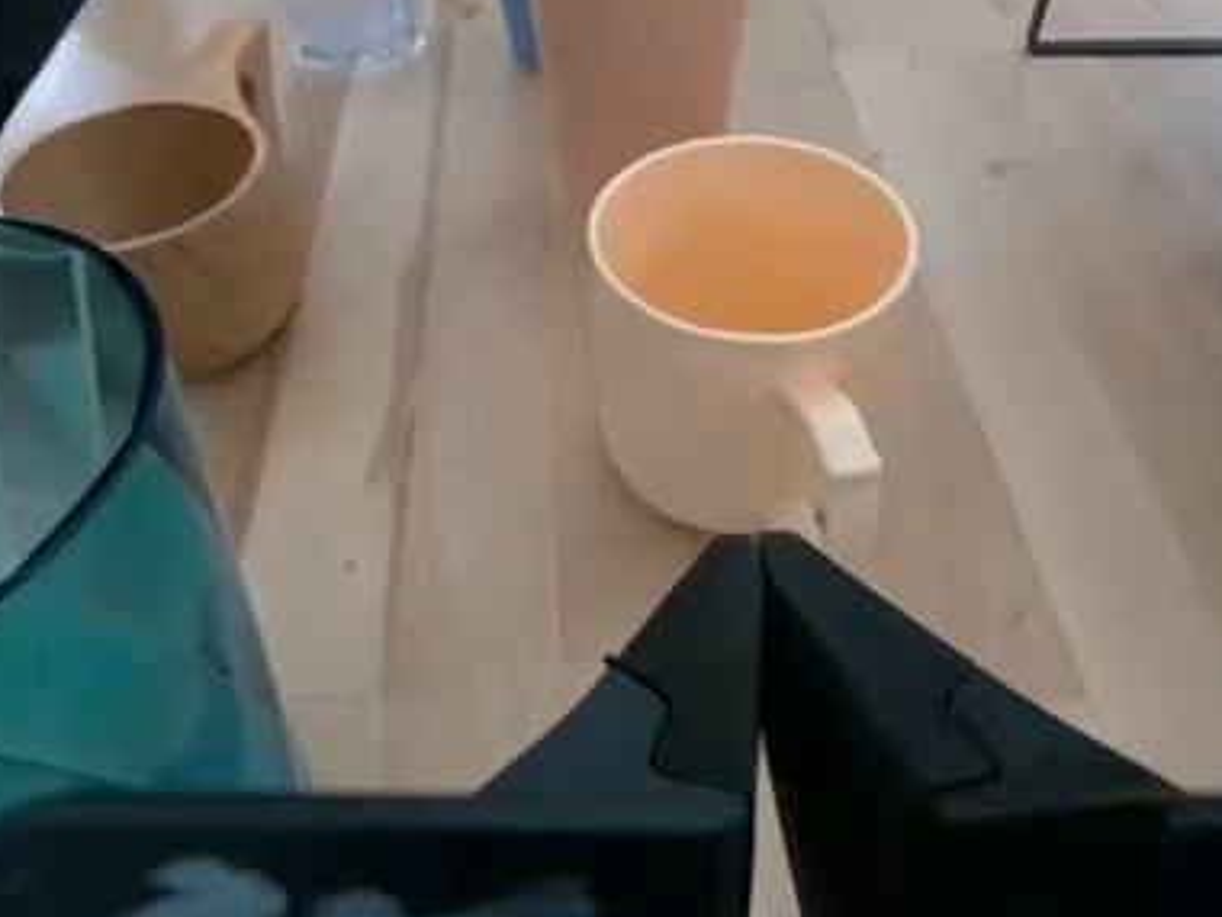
Input: To slide the wooden cup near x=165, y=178 toward the centre of the photo, which side of it should you push on, left or right?
Output: left
Input: Pushing the wooden cup in a straight line until it touches the mug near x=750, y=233: which way does the wooden cup travel in the camera's view, left or right?
Output: right
